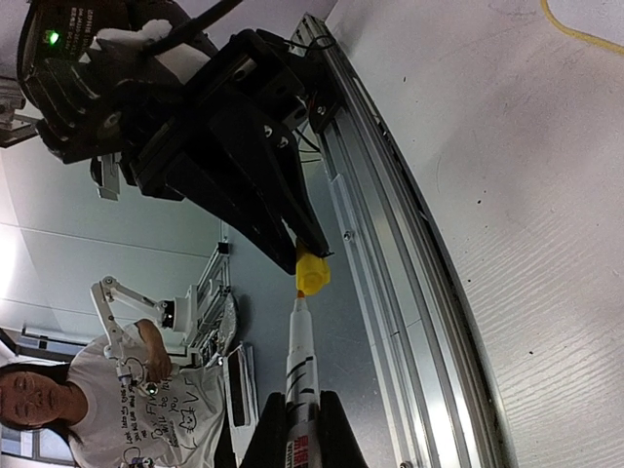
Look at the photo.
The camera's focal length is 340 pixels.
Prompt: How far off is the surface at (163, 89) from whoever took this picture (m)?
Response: Around 0.101 m.

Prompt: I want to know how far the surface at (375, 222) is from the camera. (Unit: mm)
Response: Its depth is about 337 mm.

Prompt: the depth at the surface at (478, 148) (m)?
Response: Approximately 0.246 m.

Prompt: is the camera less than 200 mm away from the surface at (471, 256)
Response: no

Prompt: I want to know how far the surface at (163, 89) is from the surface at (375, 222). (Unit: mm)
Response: My estimate is 268 mm.

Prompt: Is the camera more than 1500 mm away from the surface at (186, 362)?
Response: no

